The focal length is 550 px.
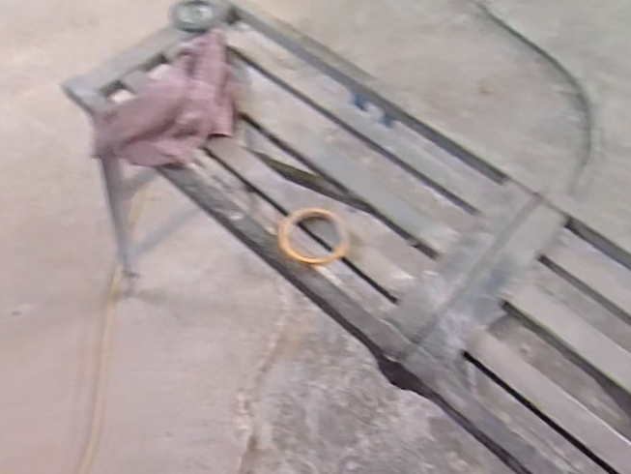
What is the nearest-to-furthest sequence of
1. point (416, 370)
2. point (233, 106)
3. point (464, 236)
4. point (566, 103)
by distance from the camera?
1. point (416, 370)
2. point (464, 236)
3. point (233, 106)
4. point (566, 103)

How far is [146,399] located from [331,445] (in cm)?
45.6

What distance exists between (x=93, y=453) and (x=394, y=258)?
3.059 ft

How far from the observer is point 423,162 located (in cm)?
84.8

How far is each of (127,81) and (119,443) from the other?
32.50 inches

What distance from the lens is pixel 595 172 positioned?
149.5 centimetres

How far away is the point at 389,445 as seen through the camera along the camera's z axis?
4.285 ft

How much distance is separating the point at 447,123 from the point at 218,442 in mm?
1118

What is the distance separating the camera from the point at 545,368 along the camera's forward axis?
1264 millimetres

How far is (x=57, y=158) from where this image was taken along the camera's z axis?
5.386 ft

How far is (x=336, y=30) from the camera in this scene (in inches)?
76.64

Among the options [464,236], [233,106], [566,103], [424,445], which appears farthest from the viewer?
[566,103]

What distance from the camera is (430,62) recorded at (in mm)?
1817

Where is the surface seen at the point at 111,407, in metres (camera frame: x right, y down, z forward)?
(-0.484, 0.405, 1.309)

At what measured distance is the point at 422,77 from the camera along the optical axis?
179.8cm

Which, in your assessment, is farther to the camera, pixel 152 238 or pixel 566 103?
pixel 566 103

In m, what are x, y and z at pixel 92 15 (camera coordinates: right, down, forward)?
(-0.801, -0.793, 1.980)

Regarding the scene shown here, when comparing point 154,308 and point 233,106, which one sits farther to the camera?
point 154,308

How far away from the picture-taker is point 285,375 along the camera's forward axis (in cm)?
138.7

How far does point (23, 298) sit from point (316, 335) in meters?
0.773

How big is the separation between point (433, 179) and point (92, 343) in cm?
97.9

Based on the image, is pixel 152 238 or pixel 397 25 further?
pixel 397 25

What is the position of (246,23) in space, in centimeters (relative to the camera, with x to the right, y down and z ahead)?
(-12.7, -39.5, 102.2)
